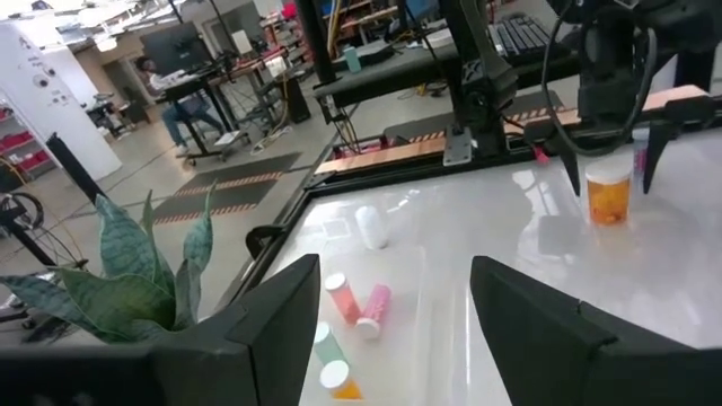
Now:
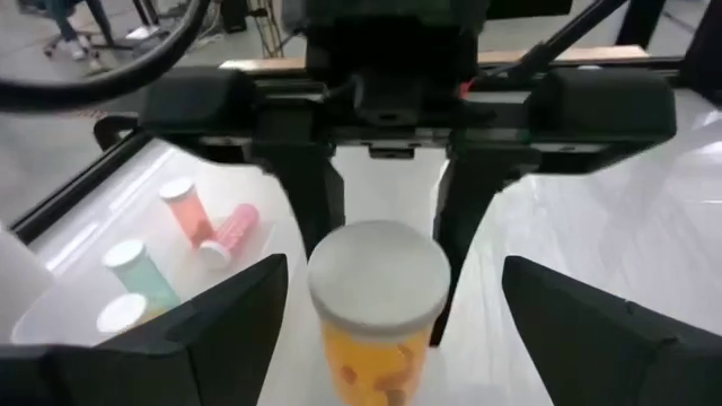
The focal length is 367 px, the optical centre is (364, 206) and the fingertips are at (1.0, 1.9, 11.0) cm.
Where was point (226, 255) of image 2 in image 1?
[376, 326]
